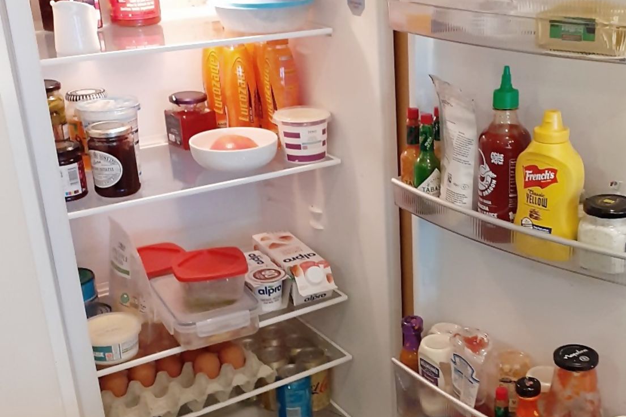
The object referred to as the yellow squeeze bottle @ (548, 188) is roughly 17 centimeters long.
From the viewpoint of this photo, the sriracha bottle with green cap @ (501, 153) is 141 centimeters away.
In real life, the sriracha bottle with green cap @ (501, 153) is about 18 centimeters long.
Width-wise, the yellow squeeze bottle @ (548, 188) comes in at 8 centimeters.
